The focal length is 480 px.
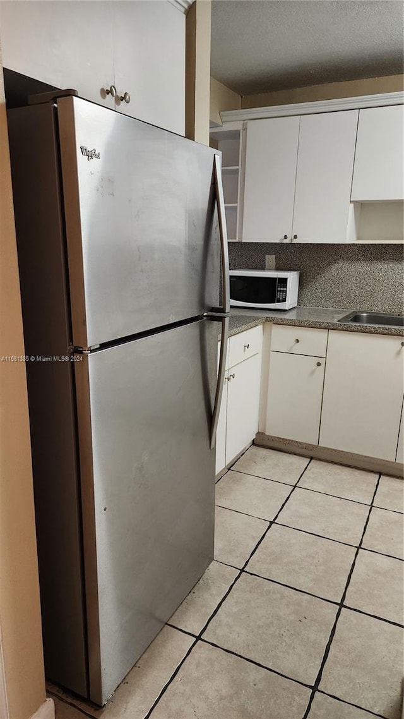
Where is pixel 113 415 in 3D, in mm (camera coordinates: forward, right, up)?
(1252, -229, -145)

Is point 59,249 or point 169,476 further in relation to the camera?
point 169,476

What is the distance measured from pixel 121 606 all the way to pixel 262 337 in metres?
1.97

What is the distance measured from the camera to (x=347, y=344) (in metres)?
2.83

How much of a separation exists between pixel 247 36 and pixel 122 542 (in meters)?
2.46

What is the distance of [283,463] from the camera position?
3.07 m

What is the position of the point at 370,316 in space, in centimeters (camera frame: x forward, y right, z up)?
(321, 112, 28)

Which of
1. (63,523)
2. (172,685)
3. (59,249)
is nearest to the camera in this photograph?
(59,249)

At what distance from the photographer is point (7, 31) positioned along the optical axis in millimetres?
1061

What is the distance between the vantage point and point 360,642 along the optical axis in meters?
1.73

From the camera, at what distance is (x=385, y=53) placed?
264cm

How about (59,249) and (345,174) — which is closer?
(59,249)

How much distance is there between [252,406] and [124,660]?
5.96ft

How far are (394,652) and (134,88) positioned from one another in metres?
2.08

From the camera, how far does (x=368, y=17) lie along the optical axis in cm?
225

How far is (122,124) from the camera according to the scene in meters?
1.15

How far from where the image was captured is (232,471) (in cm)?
294

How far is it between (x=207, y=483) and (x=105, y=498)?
686 millimetres

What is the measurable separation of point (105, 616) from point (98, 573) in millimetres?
151

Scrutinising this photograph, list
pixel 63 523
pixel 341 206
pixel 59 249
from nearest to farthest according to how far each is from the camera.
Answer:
pixel 59 249, pixel 63 523, pixel 341 206

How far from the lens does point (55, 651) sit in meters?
1.44

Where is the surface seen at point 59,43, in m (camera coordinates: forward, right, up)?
(1.20, -0.35, 0.78)

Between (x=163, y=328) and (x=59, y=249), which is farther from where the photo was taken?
(x=163, y=328)
